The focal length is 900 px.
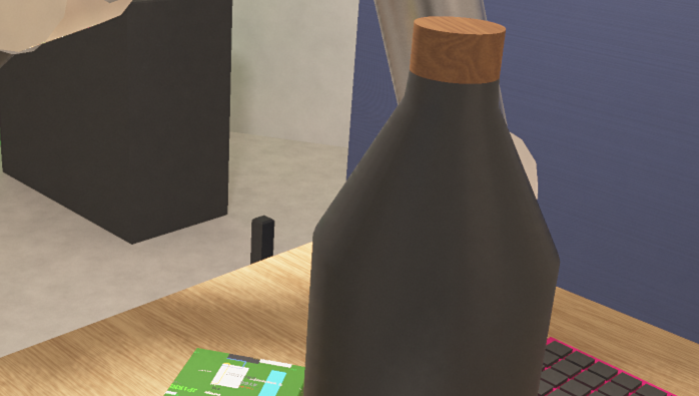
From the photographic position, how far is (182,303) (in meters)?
0.75

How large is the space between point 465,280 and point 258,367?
13.72 inches

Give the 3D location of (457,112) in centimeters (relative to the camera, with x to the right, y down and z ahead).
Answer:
(3.5, -2.7, 29.0)

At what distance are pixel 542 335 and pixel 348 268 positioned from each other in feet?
0.24

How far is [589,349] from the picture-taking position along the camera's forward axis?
0.73 meters

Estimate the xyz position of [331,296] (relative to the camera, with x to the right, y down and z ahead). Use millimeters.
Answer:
(-6, 33, 304)

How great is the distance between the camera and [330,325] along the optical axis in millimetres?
307

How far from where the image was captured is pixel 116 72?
2.17 meters

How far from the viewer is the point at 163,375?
2.119ft

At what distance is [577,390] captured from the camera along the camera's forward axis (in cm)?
63.7

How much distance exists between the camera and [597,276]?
4.618 ft

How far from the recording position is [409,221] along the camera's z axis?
0.29 meters

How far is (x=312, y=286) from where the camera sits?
1.047ft

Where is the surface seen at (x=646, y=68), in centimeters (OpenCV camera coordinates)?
(41.8, -18.2, 127.8)

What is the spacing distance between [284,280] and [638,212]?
28.48 inches
